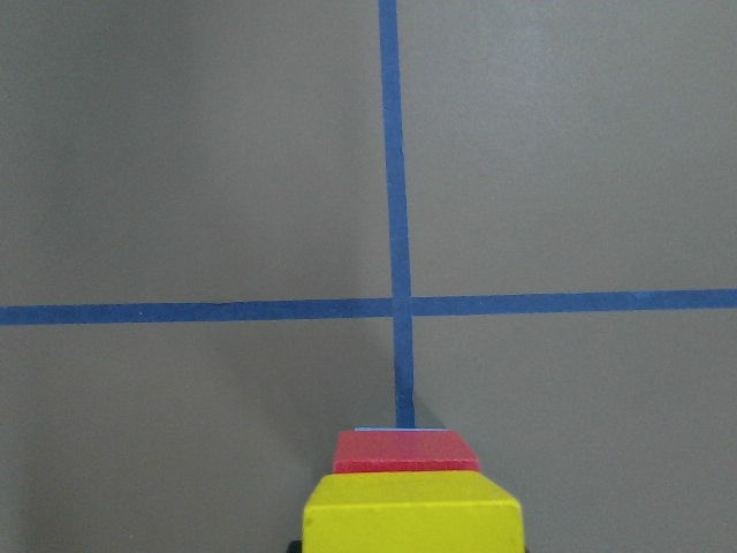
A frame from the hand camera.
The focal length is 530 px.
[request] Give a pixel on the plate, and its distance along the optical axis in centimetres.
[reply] I can't answer that: there isn't a plate in the photo.
[request] How distant is pixel (116, 60) from the yellow block located at (411, 516)? Tell me briefly.
[reply] My estimate is 27.8 cm.
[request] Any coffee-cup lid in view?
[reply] No.
